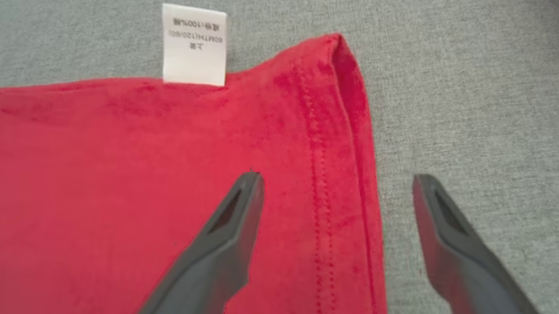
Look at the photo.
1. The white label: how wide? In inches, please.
1.0
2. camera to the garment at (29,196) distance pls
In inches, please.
6.0
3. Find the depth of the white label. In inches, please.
6.2
